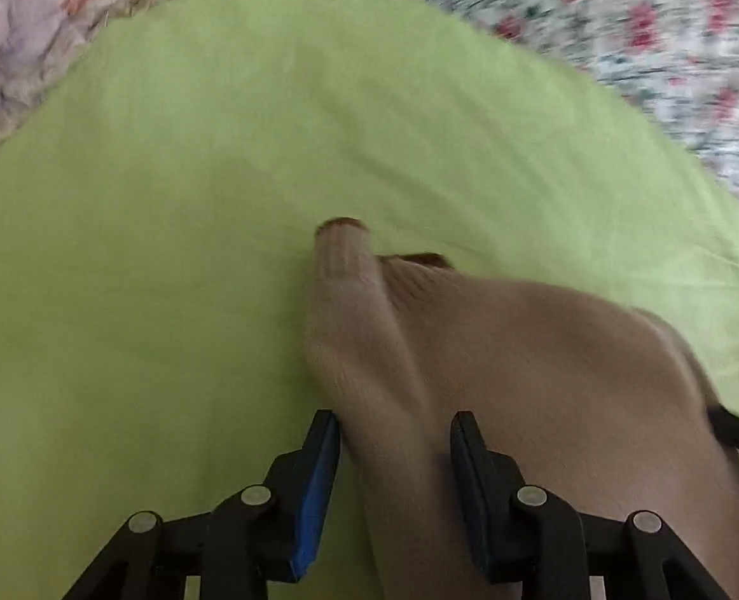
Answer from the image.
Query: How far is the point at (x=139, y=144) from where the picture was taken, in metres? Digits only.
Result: 0.176
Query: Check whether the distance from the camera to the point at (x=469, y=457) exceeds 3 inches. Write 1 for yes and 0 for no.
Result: 1
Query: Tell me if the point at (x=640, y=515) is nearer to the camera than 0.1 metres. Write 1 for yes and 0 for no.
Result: 1
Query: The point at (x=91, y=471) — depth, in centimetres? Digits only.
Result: 10.8
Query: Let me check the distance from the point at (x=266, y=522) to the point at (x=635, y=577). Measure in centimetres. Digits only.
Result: 7.5
